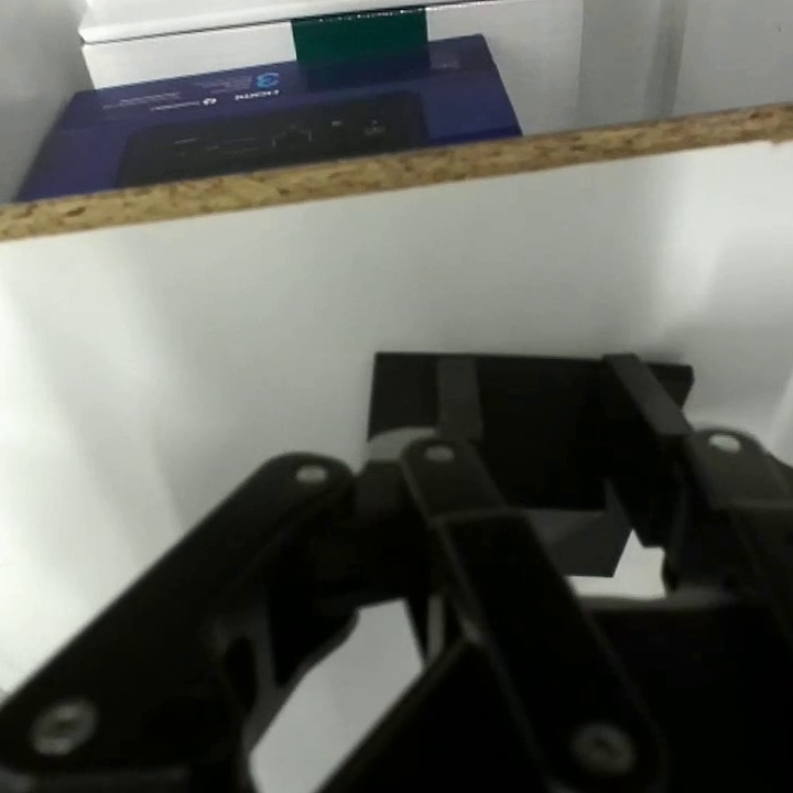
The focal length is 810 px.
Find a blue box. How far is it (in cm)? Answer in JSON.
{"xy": [280, 113], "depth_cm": 30.1}
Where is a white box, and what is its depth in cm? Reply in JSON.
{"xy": [152, 40], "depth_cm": 32.9}
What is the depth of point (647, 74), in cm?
42.1
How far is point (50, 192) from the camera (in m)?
0.278
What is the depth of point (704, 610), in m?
0.093
